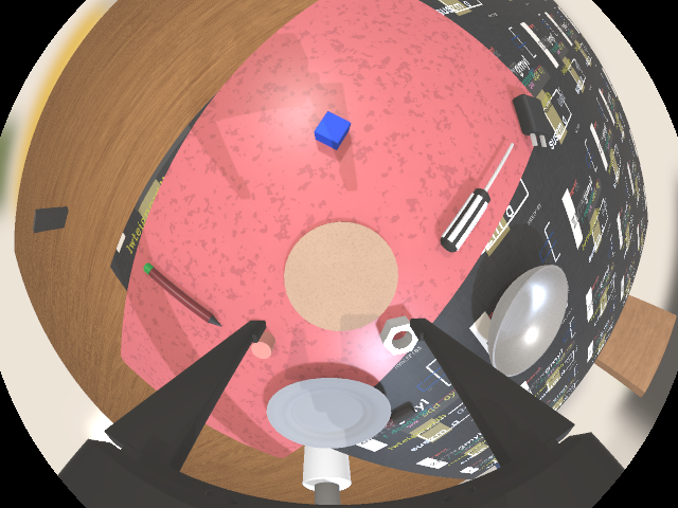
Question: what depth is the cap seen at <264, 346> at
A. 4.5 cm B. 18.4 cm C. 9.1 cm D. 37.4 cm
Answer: B.

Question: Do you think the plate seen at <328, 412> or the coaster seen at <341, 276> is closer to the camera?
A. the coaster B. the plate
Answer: A.

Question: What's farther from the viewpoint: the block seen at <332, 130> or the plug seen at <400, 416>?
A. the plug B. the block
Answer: A.

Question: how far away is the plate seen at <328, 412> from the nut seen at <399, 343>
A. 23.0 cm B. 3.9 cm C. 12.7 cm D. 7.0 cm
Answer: C.

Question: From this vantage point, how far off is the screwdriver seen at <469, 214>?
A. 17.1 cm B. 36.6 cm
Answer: A.

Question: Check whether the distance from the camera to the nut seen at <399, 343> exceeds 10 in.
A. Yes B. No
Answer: B.

